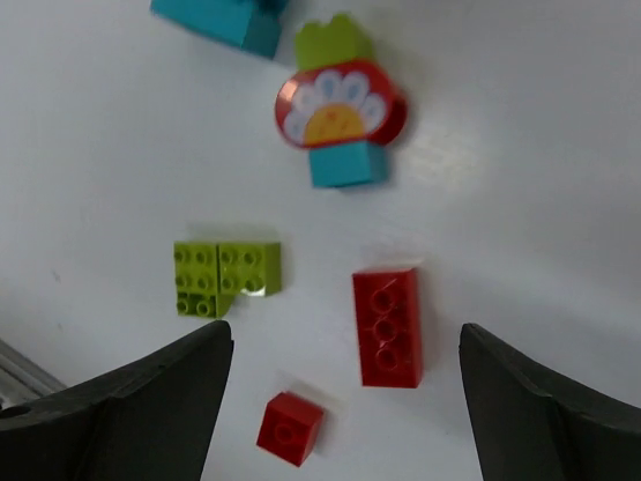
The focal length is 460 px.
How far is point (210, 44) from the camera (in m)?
0.272
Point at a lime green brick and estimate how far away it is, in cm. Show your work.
Location: (334, 43)
Edges: (295, 46), (367, 34)
Apparent size = sqrt((367 - 295)**2 + (46 - 34)**2) = 73 px
Real size ~ 3.7 cm
Distance from the camera = focal length * real size / apparent size = 460 * 3.7 / 73 = 23.3 cm
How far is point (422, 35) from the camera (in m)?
0.233
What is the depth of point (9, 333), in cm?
37.2
